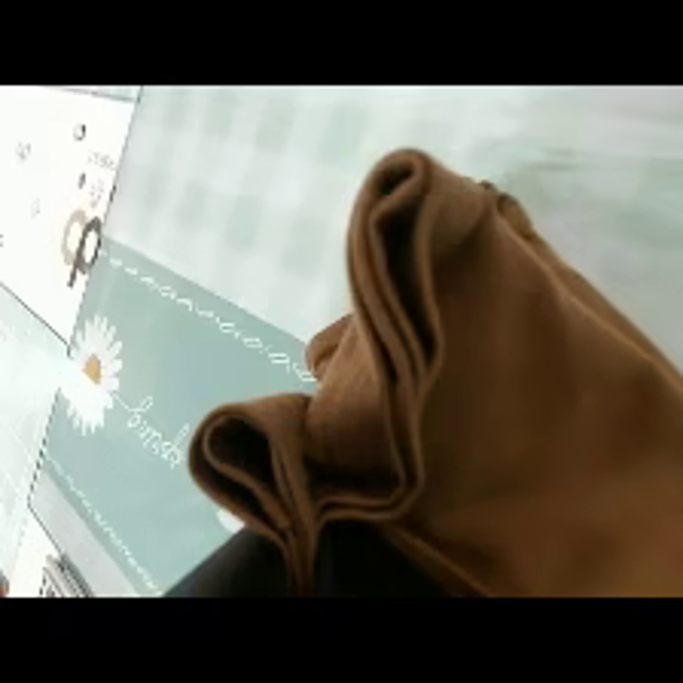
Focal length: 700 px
Prompt: Taking the spot at pixel (297, 339) as the closer one, how much farther is the spot at pixel (86, 248)?
[1] 0.403 metres [2] 0.142 metres [3] 0.201 metres [4] 0.285 metres
Response: 4

Prompt: What is the depth value of the spot at pixel (68, 556)?
[1] 0.732 metres [2] 0.434 metres
Response: 1

Prompt: Is the spot at pixel (431, 144) or the spot at pixel (297, 196) the nearer one?
[1] the spot at pixel (297, 196) [2] the spot at pixel (431, 144)
Response: 2

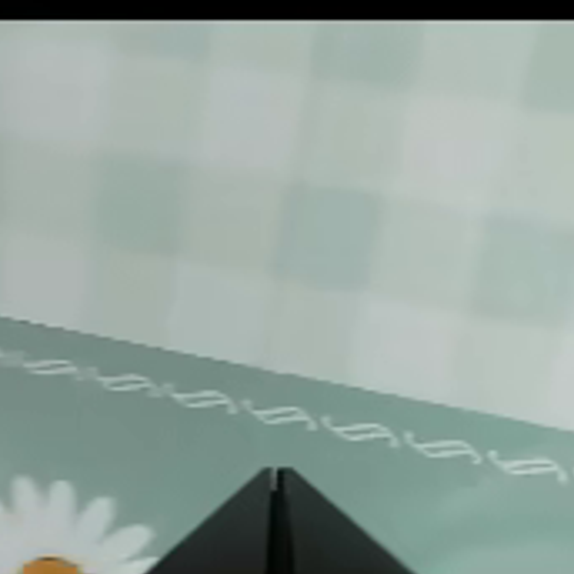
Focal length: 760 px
Prompt: What is the depth value of the spot at pixel (358, 475)?
[1] 0.082 metres [2] 0.040 metres [3] 0.340 metres [4] 0.167 metres
Response: 3

Prompt: Is the spot at pixel (1, 498) or the spot at pixel (445, 258) the nearer one?
[1] the spot at pixel (445, 258) [2] the spot at pixel (1, 498)
Response: 1

